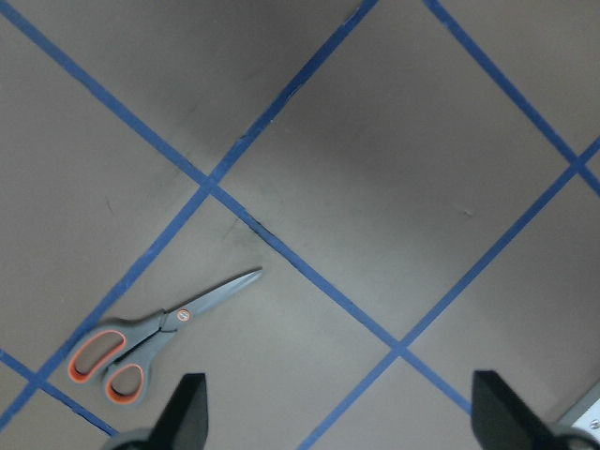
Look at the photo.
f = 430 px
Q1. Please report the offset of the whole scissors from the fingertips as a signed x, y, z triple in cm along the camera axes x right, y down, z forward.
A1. (-16.5, 4.8, 23.1)

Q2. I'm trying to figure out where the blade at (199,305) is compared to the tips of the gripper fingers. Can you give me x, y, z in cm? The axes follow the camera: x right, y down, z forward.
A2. (-10.8, 1.6, 23.7)

